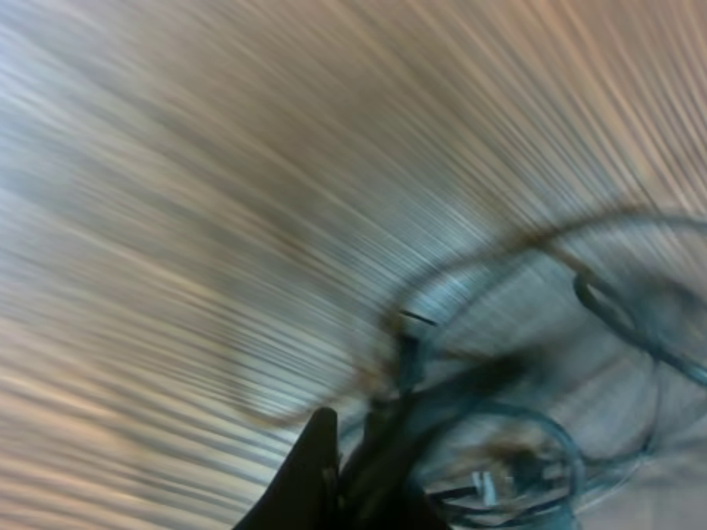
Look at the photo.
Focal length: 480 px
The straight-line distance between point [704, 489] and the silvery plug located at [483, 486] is 0.160 m.
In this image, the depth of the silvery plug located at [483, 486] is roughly 0.187 m.
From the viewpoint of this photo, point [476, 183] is 0.124 m away.
